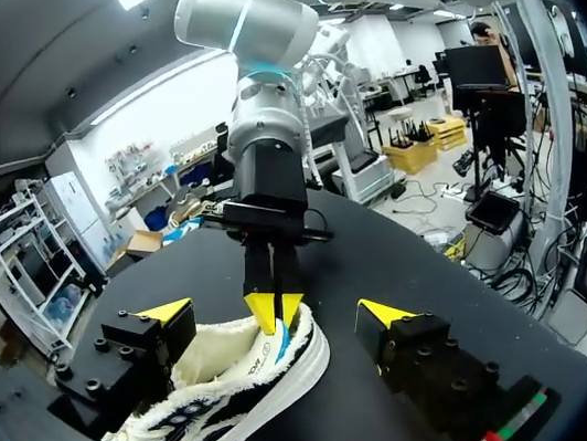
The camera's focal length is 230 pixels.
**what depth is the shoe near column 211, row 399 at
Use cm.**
10.0 cm

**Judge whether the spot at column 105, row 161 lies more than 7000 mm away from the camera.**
no

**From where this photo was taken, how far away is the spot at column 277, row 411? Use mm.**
132 mm

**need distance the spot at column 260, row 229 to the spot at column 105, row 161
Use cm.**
521.8 cm

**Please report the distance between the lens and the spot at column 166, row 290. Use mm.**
384 mm

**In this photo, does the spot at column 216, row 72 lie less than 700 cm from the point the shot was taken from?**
yes

